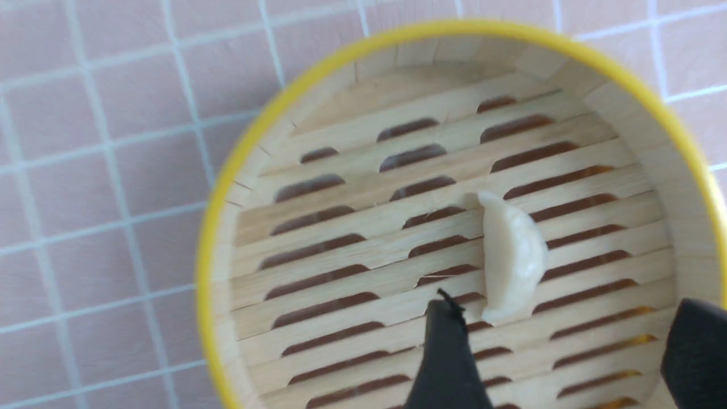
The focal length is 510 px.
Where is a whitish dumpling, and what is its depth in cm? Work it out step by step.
Pixel: (515, 247)
Edge pixels: (512, 206), (515, 312)
Size in pixels = sqrt((515 - 512)**2 + (312 - 206)**2) = 106 px
Physical size ~ 4.5 cm
Distance = focal length * physical size / size in pixels = 510 * 4.5 / 106 = 21.7 cm
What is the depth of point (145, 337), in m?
0.27
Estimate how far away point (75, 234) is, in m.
0.26
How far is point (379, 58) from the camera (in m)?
0.21
